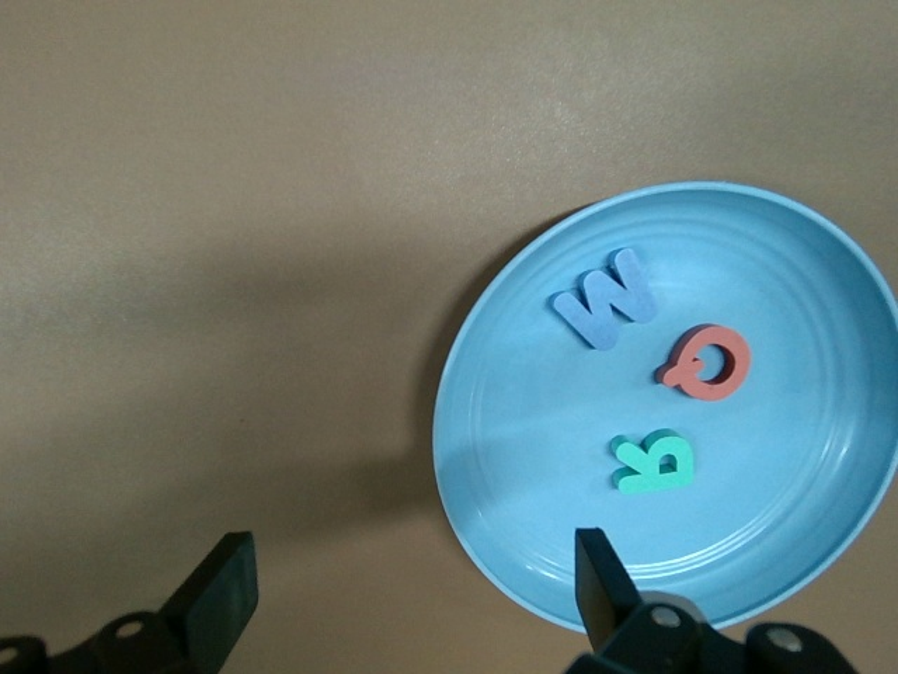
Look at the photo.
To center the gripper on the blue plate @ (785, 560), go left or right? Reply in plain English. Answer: With the gripper as reference, the blue plate sits to the right.
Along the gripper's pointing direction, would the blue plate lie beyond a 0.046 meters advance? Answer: yes
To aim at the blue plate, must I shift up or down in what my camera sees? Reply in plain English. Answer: Going by the hand-eye camera, the hand must shift toward the blue plate down.
